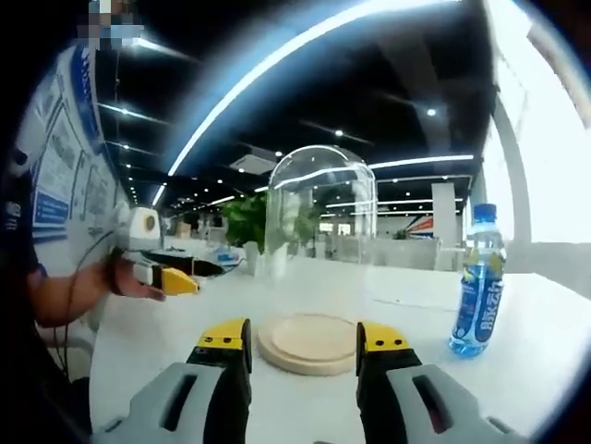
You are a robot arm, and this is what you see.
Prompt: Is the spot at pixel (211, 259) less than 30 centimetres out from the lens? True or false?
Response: False

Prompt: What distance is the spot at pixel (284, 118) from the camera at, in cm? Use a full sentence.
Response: The spot at pixel (284, 118) sits 288.3 centimetres from the camera.

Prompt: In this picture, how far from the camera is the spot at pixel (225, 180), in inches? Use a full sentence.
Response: In this image, the depth of the spot at pixel (225, 180) is roughly 196.1 inches.

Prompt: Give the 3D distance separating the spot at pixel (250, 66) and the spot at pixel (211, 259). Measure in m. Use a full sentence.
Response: The distance separating the spot at pixel (250, 66) and the spot at pixel (211, 259) is roughly 2.281 metres.

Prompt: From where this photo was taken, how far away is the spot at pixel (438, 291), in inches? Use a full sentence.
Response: Along the camera's viewing axis, the spot at pixel (438, 291) is 18.8 inches out.

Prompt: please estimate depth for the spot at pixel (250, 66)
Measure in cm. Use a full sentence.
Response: Measured from the camera, the spot at pixel (250, 66) is 169.6 centimetres away.

